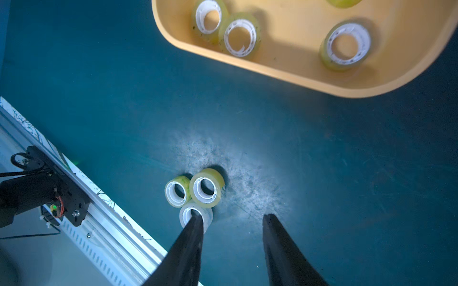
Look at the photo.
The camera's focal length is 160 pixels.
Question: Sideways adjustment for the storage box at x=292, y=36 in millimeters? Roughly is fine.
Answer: Right by 73 mm

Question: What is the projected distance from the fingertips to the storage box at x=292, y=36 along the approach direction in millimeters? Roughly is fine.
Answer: 153 mm

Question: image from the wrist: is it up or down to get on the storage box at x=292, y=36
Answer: Up

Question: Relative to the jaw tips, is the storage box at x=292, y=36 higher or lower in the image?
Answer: Higher

